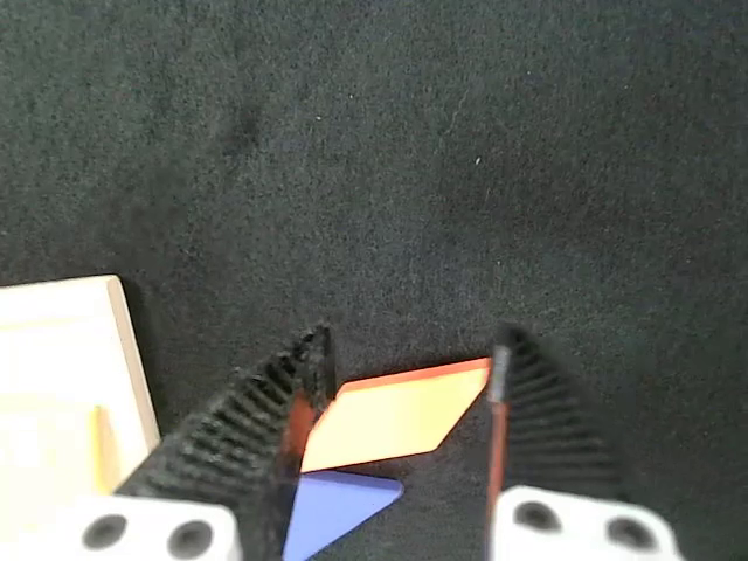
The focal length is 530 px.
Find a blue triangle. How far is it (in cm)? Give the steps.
Pixel: (332, 508)
Edge pixels: (310, 473), (349, 532)
Size in pixels = √((349 − 310)² + (532 − 473)²) = 71 px
Physical size ≈ 2.4 cm
Distance = focal length × physical size / size in pixels = 530 × 2.4 / 71 = 17.9 cm
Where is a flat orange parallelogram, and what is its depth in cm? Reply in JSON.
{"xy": [390, 417], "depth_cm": 16.5}
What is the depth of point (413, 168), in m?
0.154
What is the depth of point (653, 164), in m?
0.151
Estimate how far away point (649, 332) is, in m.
0.162
